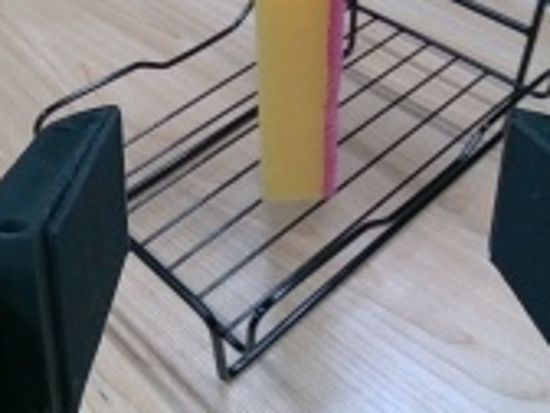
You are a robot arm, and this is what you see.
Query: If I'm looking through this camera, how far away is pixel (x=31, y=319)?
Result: 70mm
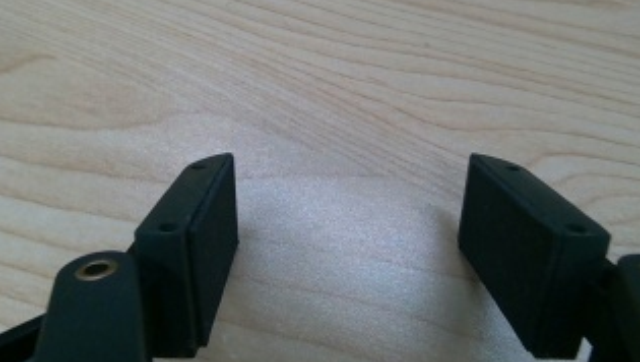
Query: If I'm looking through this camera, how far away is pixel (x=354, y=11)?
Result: 147mm
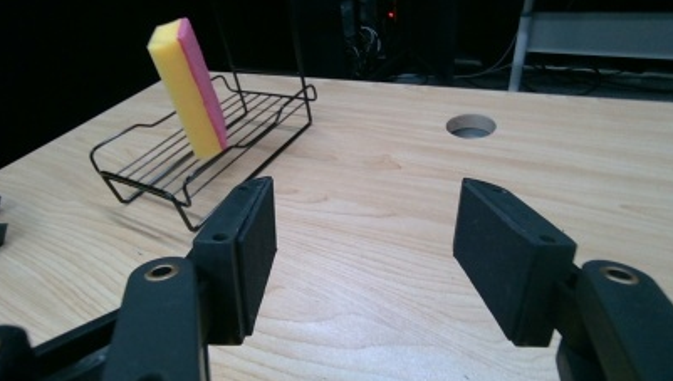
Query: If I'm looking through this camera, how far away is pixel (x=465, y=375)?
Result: 197mm
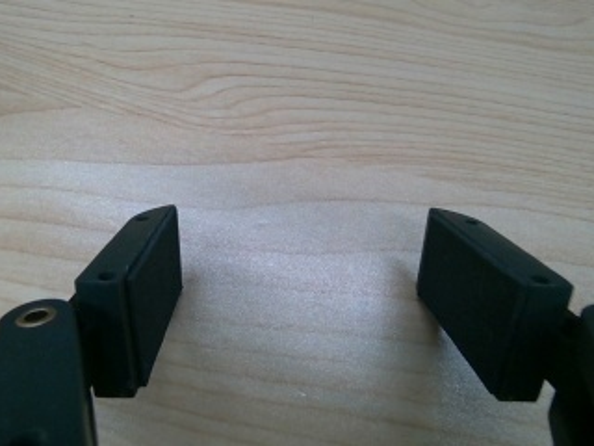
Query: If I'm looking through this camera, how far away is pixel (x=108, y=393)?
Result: 67mm
